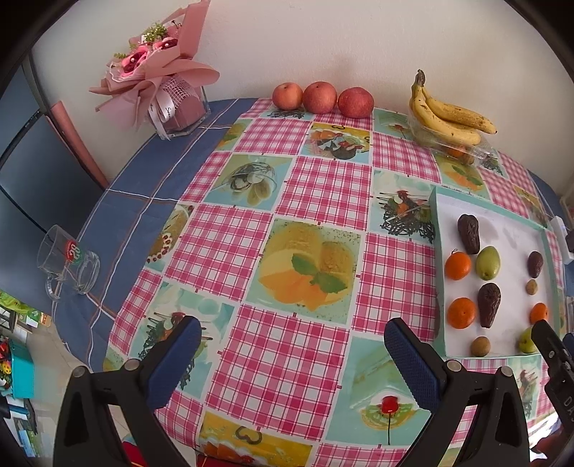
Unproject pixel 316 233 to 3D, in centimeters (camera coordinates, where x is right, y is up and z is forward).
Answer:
(3.3, 2.4, 27.2)

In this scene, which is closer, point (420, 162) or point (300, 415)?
point (300, 415)

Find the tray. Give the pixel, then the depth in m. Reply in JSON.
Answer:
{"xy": [438, 273], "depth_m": 0.216}

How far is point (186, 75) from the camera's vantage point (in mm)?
266

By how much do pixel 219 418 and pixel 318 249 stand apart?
0.23 meters

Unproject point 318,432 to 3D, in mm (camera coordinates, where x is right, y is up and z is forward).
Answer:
(28, -176, 162)

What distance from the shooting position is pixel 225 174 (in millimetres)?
340

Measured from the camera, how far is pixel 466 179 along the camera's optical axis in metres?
0.29

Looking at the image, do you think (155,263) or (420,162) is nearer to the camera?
(155,263)

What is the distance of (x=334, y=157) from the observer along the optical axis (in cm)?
33.1

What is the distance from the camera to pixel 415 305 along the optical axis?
0.716ft

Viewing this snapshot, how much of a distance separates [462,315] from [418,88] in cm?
39.0

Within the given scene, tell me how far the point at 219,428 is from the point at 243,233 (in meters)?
0.24

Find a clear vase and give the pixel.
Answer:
(205, 106)

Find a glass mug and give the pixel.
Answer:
(68, 266)

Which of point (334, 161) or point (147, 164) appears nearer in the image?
point (334, 161)

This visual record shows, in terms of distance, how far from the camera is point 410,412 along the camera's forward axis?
0.524 ft

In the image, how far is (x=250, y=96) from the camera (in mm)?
485

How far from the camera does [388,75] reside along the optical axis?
34.1 centimetres

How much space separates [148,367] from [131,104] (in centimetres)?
49.4
